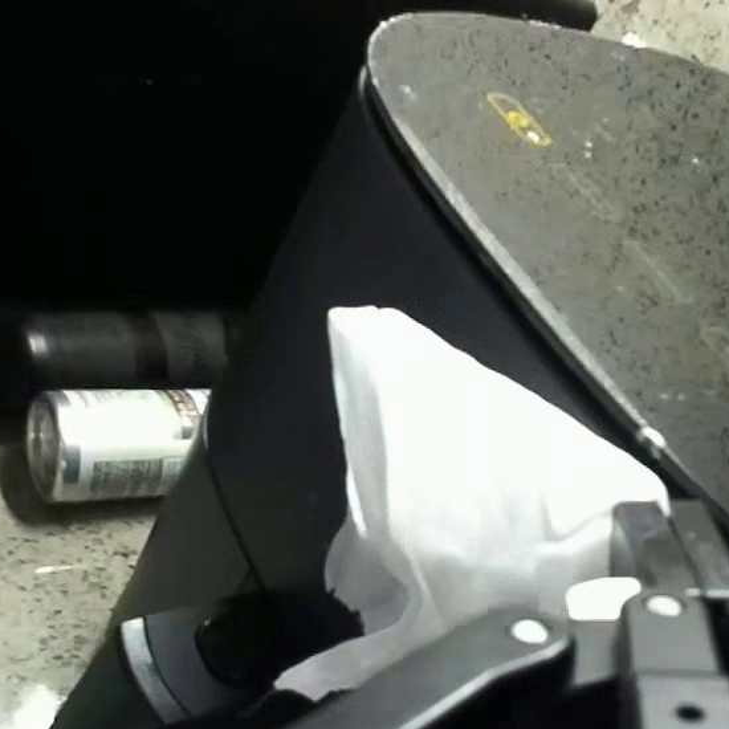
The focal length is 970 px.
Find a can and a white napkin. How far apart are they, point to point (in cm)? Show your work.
Can: at (108, 442), depth ~ 45.2 cm
White napkin: at (491, 485), depth ~ 16.9 cm
Offset across the image ~ 18.0 cm
Depth offset = 45.2 - 16.9 = 28.3 cm
Total distance = sqrt(offset across the image**2 + depth offset**2) = sqrt(18.0**2 + 28.3**2) = 33.5 cm
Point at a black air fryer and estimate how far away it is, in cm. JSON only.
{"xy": [578, 196], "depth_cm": 25.4}
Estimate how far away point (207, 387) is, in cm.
52.3
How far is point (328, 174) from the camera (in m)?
0.274
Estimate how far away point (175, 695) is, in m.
0.256
